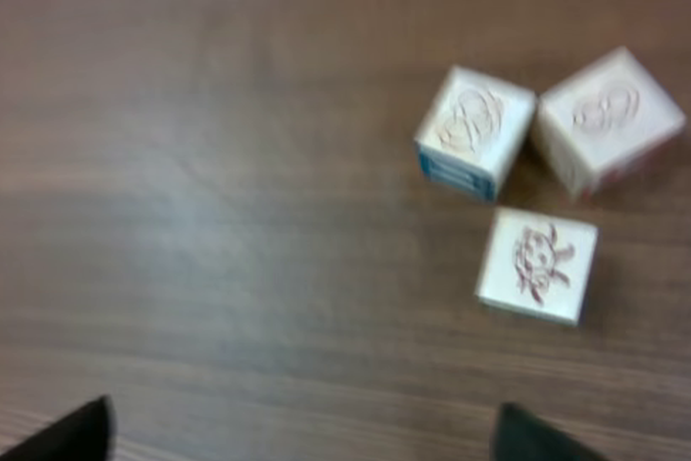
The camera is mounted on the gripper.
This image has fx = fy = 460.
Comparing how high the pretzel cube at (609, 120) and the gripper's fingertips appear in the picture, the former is higher.
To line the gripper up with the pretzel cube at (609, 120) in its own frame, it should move 9.8 centimetres to the right and 5.0 centimetres up.
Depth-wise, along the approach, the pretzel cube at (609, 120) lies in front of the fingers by 8.0 centimetres.
